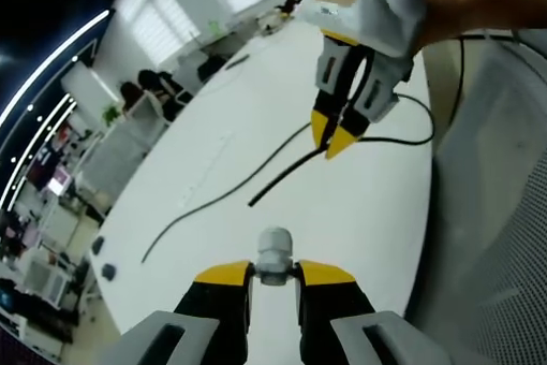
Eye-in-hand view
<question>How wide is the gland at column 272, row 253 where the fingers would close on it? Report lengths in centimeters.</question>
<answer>1.8 cm</answer>
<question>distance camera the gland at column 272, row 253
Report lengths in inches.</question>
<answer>4.3 in</answer>
